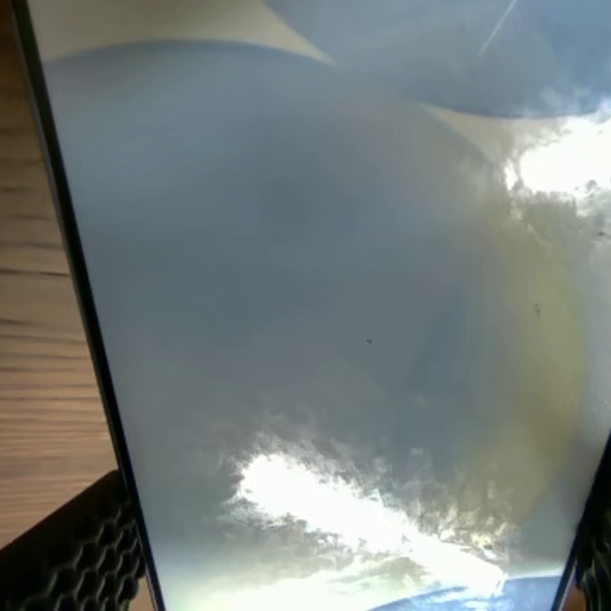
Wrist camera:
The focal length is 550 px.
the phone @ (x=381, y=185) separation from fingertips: 2.3 in
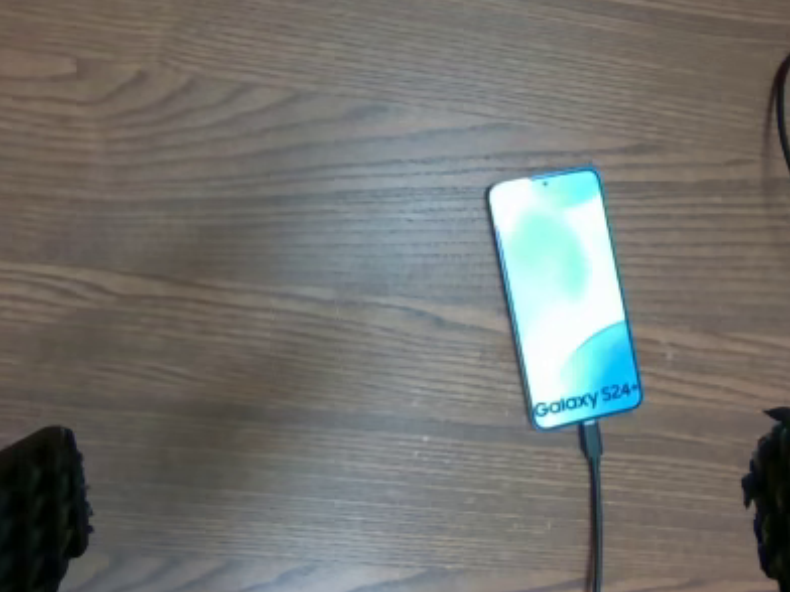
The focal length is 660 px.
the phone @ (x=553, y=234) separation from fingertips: 13.2 in
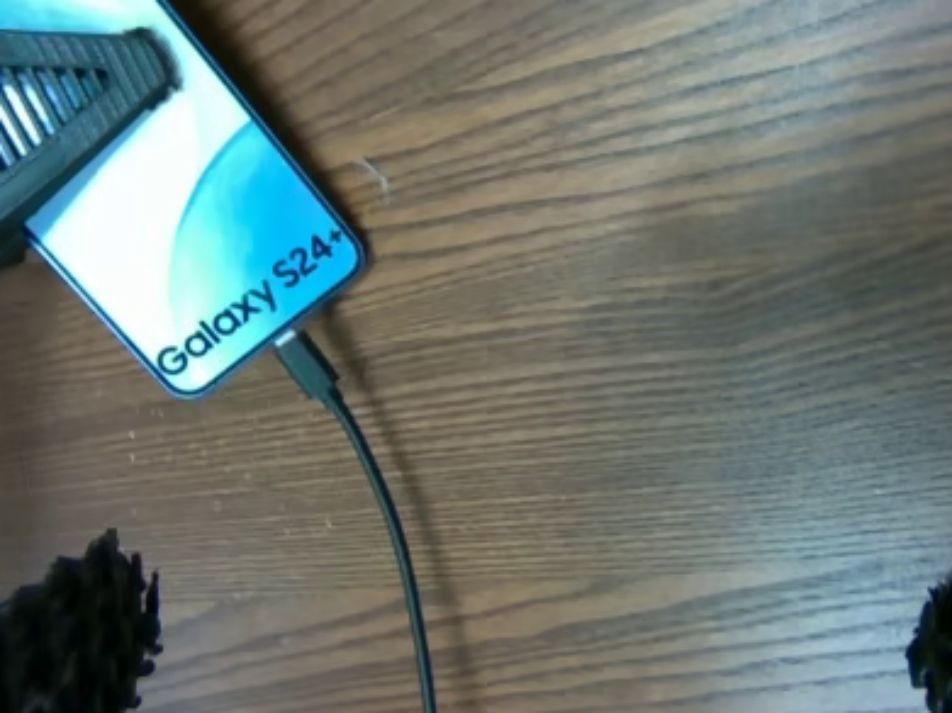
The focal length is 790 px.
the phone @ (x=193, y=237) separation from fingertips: 7.7 in
